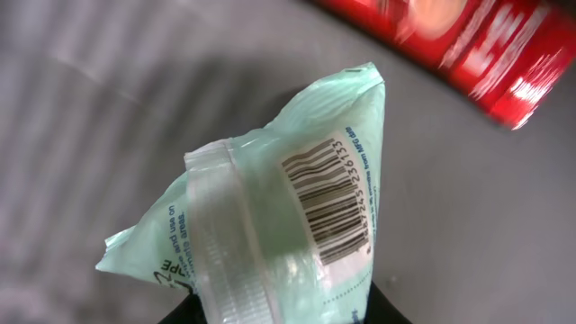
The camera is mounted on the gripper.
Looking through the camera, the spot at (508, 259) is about 5.0 in away.
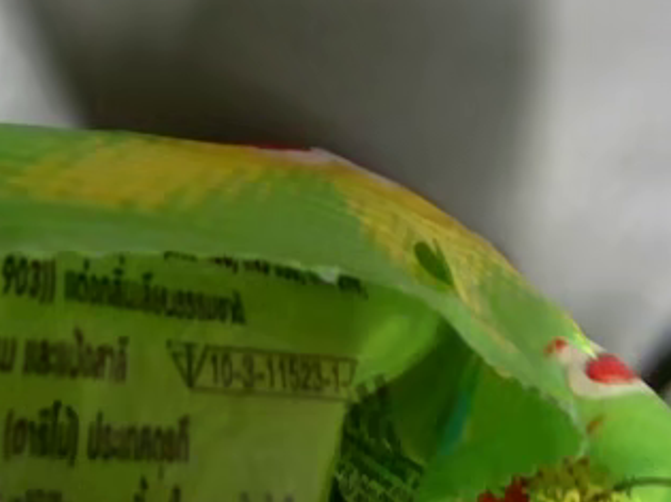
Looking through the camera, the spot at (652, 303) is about 4.4 in away.
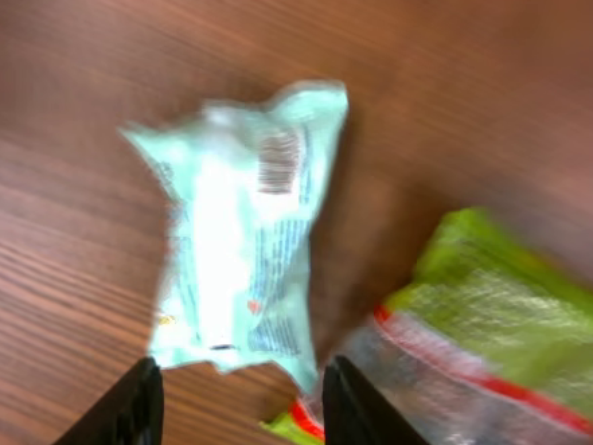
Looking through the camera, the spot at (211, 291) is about 6.2 in away.
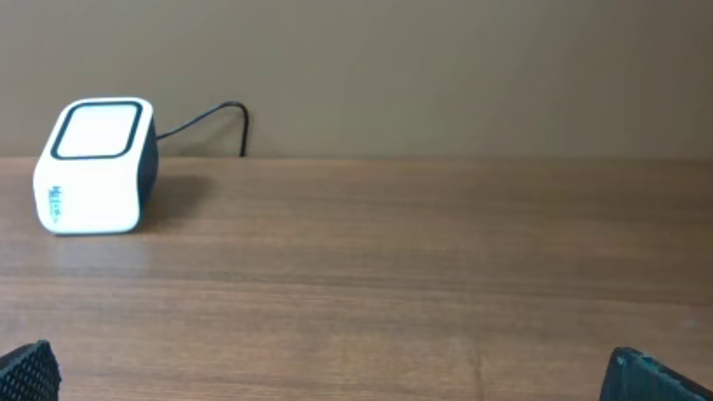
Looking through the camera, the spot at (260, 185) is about 22.7 in away.
